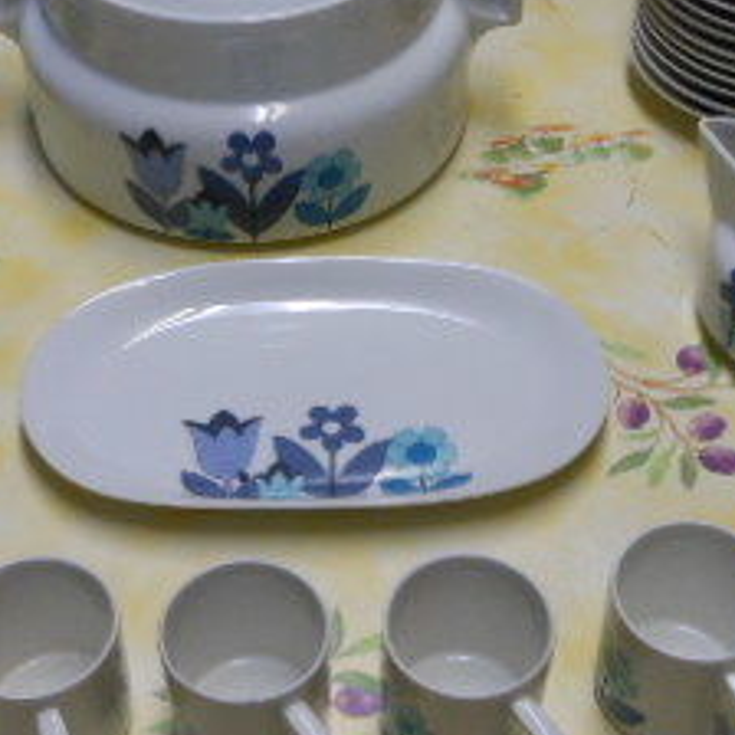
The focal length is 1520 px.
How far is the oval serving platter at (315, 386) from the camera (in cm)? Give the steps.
Opposite edges: (22, 382), (611, 382)
Physical size ≈ 24.9 cm
Size in the image = 611 - 22 = 589 px
Distance = focal length * physical size / size in the image = 1520 * 24.9 / 589 = 64.3 cm
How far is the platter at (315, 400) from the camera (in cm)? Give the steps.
Opposite edges: (21, 386), (613, 386)
Physical size ≈ 25.0 cm
Size in the image = 613 - 21 = 592 px
Distance = focal length * physical size / size in the image = 1520 * 25.0 / 592 = 64.2 cm
